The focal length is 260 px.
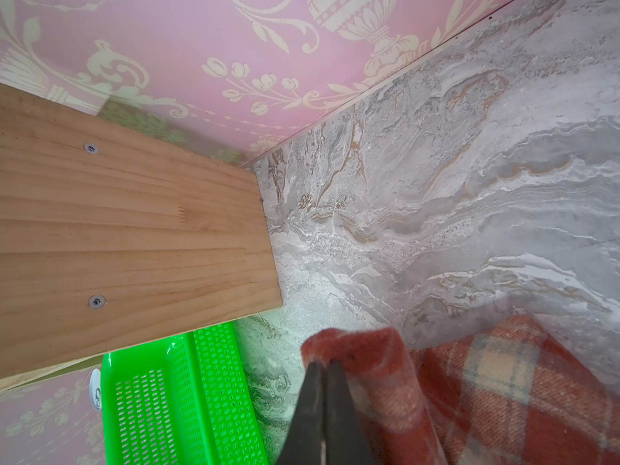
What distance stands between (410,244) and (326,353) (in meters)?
0.207

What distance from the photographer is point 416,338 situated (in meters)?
0.269

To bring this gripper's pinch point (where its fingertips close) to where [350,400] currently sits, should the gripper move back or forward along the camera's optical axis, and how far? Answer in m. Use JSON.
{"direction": "back", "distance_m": 0.022}

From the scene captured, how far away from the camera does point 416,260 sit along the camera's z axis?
0.901 ft

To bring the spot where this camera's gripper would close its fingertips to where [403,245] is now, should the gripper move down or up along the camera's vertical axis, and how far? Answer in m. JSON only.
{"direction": "up", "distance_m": 0.037}

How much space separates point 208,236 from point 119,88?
0.165 m

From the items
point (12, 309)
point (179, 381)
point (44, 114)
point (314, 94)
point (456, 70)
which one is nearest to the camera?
point (12, 309)

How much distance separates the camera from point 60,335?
0.612 feet

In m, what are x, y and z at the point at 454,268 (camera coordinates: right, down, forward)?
(0.144, 0.033, 0.253)

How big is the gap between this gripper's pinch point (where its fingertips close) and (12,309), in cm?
20.8

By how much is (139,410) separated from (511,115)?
2.126 ft

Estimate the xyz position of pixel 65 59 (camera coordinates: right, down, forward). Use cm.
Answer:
(-21.5, -14.3, 23.6)

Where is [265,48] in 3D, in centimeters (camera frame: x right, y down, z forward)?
(-4.4, -17.1, 25.9)

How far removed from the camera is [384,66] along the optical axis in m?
0.302

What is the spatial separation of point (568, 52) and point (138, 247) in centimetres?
41.3

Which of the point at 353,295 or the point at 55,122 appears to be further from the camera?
the point at 353,295

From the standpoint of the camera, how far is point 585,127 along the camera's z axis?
0.206m

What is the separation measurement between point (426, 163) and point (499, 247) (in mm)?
105

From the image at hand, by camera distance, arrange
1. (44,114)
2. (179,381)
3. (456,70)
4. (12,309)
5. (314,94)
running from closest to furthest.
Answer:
(12,309)
(44,114)
(456,70)
(314,94)
(179,381)

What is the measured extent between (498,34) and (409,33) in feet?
0.279

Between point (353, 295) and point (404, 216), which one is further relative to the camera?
point (353, 295)

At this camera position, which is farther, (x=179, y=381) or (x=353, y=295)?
(x=179, y=381)

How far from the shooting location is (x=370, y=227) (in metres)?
0.306

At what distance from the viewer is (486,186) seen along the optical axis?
243mm

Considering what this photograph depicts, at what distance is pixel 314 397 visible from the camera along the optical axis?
0.247ft

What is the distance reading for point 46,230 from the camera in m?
0.199

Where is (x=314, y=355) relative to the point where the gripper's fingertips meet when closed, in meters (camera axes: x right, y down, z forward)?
(-0.003, -0.005, 0.004)
